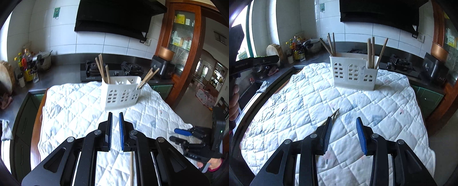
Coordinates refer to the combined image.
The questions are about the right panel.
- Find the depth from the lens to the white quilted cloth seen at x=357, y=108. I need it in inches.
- 12.2 in
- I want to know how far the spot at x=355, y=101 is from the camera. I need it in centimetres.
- 33.5 cm
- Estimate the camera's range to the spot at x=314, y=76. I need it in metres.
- 0.493 m
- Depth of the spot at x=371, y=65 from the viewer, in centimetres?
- 29.0 cm
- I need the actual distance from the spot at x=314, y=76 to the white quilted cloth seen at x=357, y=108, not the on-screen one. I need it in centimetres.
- 33.1 cm
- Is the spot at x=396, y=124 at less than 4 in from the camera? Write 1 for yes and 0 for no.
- 0
